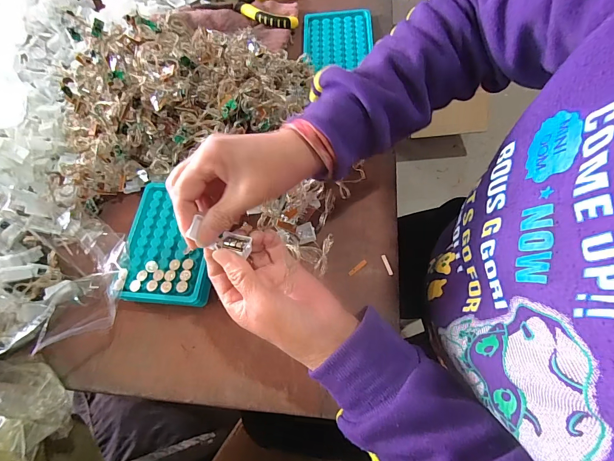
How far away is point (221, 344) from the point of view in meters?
0.329

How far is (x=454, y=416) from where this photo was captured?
239 mm

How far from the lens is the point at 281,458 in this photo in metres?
0.525

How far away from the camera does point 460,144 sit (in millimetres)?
1228

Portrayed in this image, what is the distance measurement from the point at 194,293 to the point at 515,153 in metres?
0.304

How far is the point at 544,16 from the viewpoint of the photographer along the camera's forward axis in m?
0.235

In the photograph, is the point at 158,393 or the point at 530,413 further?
the point at 158,393

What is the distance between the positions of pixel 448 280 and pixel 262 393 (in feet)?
0.681

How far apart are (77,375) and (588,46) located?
489 mm

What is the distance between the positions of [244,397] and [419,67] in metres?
0.322

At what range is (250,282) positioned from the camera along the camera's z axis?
0.850ft

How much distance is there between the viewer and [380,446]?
9.64 inches

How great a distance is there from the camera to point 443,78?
0.297m

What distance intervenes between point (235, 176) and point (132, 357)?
224mm

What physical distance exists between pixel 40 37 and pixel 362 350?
68.5cm

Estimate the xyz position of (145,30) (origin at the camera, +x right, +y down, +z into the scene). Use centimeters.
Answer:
(-18.2, -22.5, 38.1)

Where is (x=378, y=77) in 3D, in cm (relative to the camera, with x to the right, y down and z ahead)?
(5.7, -12.2, 27.2)

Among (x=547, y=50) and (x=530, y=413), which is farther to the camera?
(x=547, y=50)

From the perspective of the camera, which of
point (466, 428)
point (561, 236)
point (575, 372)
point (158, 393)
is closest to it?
point (575, 372)

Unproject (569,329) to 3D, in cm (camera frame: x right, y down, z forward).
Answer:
(13.8, 5.2, 17.8)

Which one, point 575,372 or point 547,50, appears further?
point 547,50

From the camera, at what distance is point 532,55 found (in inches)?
10.49

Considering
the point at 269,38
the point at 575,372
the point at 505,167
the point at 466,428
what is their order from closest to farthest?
the point at 575,372, the point at 466,428, the point at 505,167, the point at 269,38
